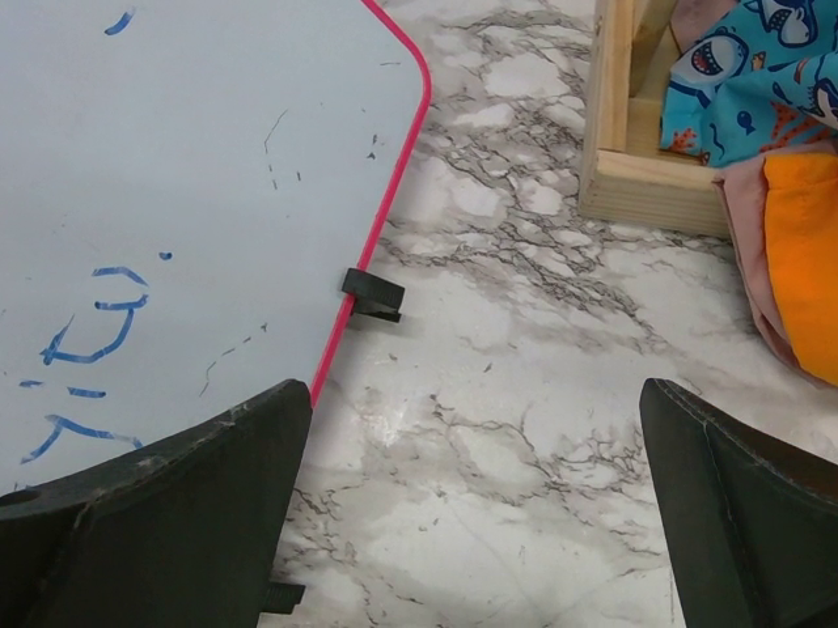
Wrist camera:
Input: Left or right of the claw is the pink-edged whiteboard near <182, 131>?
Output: Left
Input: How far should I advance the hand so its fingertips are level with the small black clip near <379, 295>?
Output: 0.116 m
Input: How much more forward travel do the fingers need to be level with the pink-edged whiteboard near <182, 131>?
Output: 0.130 m
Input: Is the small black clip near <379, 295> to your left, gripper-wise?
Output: Yep
